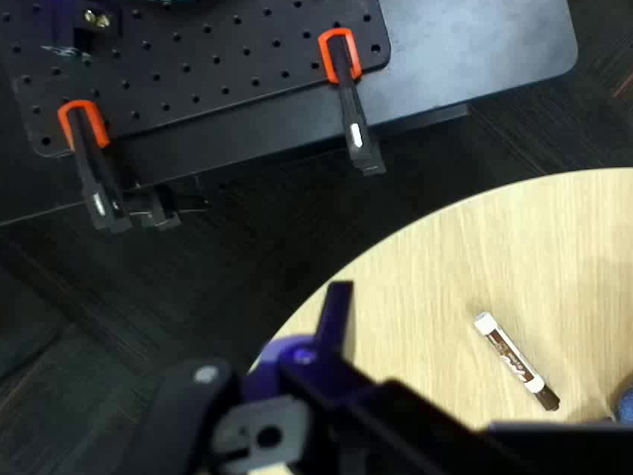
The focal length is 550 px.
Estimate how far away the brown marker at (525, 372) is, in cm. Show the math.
Real span ~ 12.5 cm
Edge pixels: (478, 315), (556, 409)
Span in the image = sqrt((556 - 478)**2 + (409 - 315)**2) = 122 px
Depth = focal length * real span / span in the image = 550 * 12.5 / 122 = 56.4 cm
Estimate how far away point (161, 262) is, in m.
1.265
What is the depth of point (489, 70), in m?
0.519
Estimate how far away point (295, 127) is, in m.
0.514
